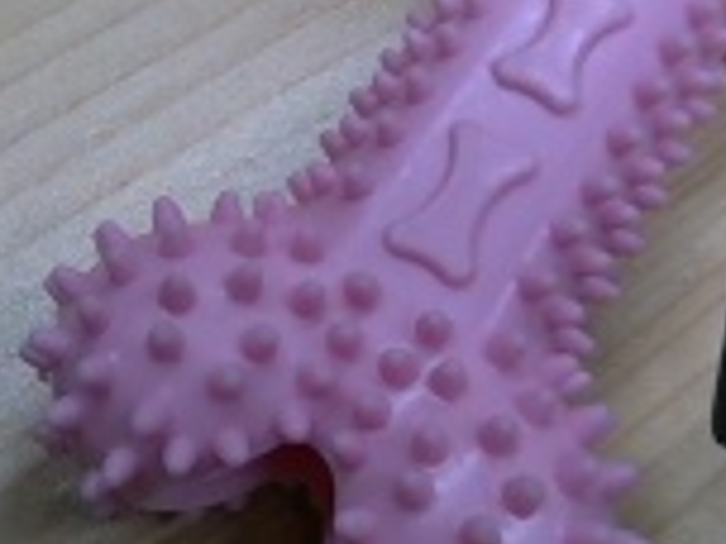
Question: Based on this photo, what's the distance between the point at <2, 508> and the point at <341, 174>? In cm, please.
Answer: around 5.4 centimetres

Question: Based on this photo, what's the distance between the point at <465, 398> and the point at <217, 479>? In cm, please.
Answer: around 2.1 centimetres

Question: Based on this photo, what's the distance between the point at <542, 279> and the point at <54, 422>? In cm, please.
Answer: around 4.2 centimetres

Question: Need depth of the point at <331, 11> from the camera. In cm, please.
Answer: around 13.5 centimetres

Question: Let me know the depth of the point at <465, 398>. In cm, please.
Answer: around 8.0 centimetres

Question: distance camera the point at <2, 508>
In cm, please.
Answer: around 10.8 centimetres

